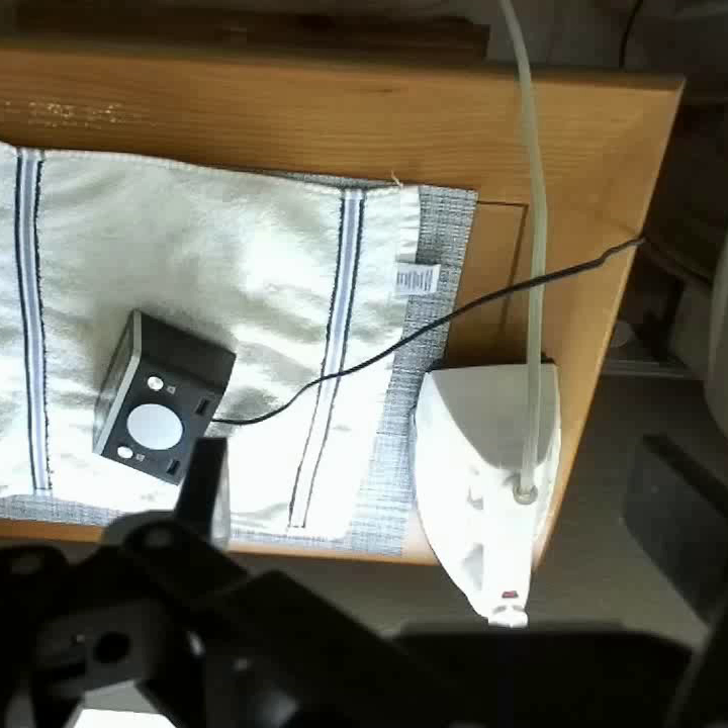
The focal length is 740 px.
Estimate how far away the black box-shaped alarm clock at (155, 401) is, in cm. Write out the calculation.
Real span ≈ 10.7 cm
Edge pixels: (128, 465), (186, 331)
Apparent span = √((186 - 128)² + (465 - 331)²) = 146 px
Distance from the camera = focal length · real span / apparent span = 740 · 10.7 / 146 = 54.2 cm
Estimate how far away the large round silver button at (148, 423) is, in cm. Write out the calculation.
Real span ≈ 3.9 cm
Edge pixels: (129, 414), (179, 438)
Apparent span = √((179 - 129)² + (438 - 414)²) = 55 px
Distance from the camera = focal length · real span / apparent span = 740 · 3.9 / 55 = 52.5 cm
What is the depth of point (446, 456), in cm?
54.2
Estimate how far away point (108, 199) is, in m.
0.517
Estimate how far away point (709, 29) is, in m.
0.922
